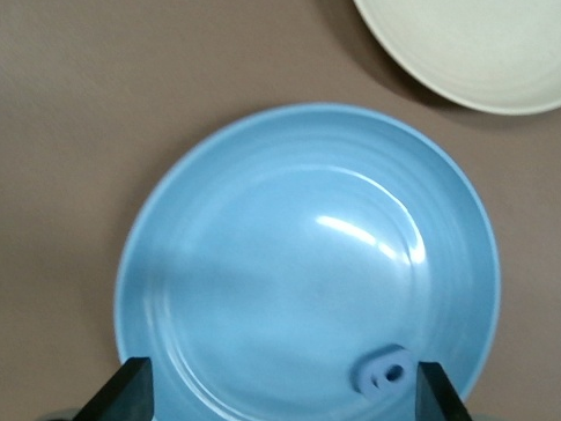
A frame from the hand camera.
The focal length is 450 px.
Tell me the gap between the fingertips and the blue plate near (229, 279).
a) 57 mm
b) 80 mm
b
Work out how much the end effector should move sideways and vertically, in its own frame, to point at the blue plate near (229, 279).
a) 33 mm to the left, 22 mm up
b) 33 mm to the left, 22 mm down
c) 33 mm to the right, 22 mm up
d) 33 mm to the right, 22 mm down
a
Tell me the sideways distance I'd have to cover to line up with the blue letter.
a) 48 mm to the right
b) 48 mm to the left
a
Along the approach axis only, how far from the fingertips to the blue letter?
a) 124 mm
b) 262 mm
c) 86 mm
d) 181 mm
c
